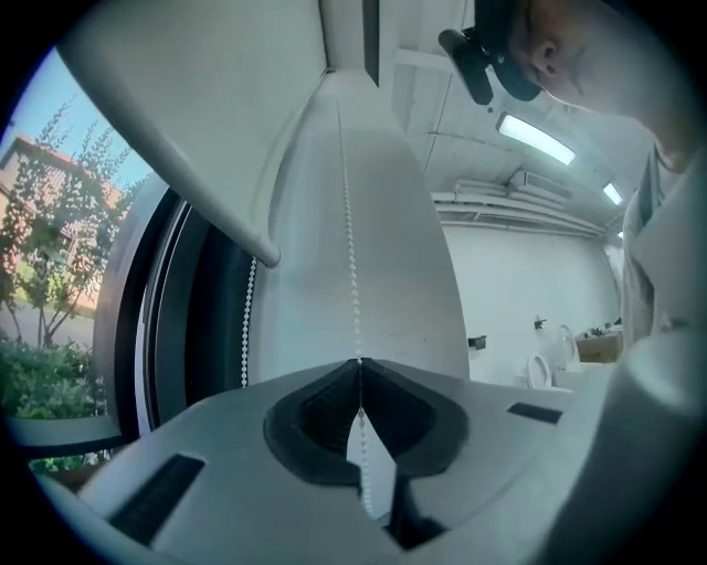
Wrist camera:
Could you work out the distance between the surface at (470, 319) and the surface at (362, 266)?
186.6 centimetres
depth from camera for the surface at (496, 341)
143.3 centimetres
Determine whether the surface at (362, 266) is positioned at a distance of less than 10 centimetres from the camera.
no
